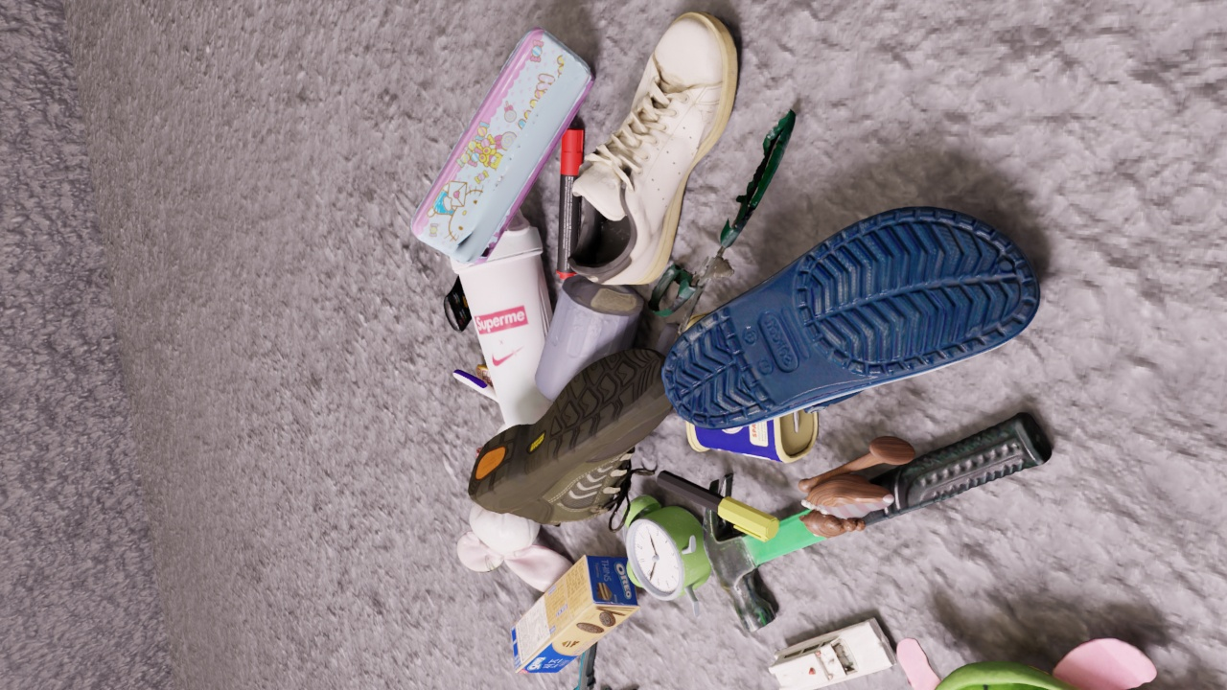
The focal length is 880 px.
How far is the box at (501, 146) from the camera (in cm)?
79.7
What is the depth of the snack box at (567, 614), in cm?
94.8
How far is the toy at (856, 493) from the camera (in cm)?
62.9
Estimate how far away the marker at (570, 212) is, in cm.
85.7
